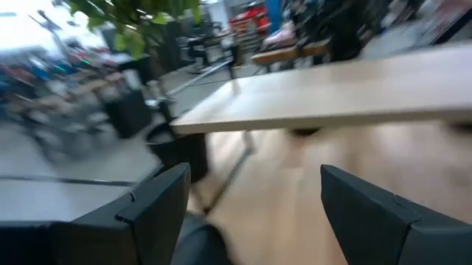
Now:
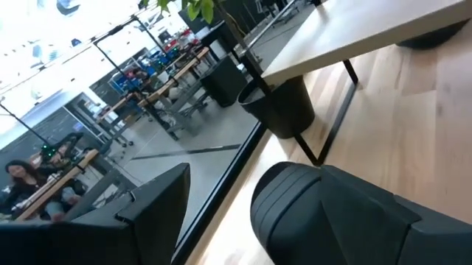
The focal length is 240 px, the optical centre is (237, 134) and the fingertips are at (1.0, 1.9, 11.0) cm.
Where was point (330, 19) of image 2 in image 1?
[241, 94]
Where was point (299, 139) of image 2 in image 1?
[193, 188]
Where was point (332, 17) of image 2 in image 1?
[242, 92]
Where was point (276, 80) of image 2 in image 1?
[185, 131]
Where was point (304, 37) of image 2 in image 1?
[217, 101]
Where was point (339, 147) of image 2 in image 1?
[225, 202]
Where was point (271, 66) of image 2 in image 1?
[184, 118]
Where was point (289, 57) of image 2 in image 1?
[200, 115]
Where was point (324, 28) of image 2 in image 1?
[233, 99]
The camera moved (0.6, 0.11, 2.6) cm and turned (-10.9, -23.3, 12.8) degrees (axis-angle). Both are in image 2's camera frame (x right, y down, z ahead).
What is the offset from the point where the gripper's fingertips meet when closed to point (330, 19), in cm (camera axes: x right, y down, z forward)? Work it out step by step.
In image 1: (241, 94)
Lens distortion: small, but the parallax is too slight for a reliable depth
Estimated depth ≈ 26.9 cm
Right of the camera ≈ 10.6 cm
Down from the camera ≈ -13.1 cm
Offset = (right, down, depth) − fingertips = (10.6, -13.1, 26.9) − (1.0, 1.9, 11.0) = (9.6, -15.0, 15.9) cm
Would closing now pinch that exact spot? no
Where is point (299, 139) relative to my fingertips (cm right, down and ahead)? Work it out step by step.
In image 1: (193, 188)
Lens distortion: small
Without the rotation = (193, 188) rotated by (10.9, 23.3, -12.8) degrees = (299, 139)
Disparity in x = 299 − 299 = 0 px, too small to triangulate
Estimated depth ≈ 30.8 cm
Right of the camera = (x − centre x) × depth / focal length = (299 − 237) × 30.8 / 240 = 8.0 cm
Down from the camera = (y − centre y) × depth / focal length = (139 − 134) × 30.8 / 240 = 0.6 cm
Offset = (right, down, depth) − fingertips = (8.0, 0.6, 30.8) − (1.0, 1.9, 11.0) = (7.0, -1.3, 19.8) cm
Would closing now pinch that exact spot? no
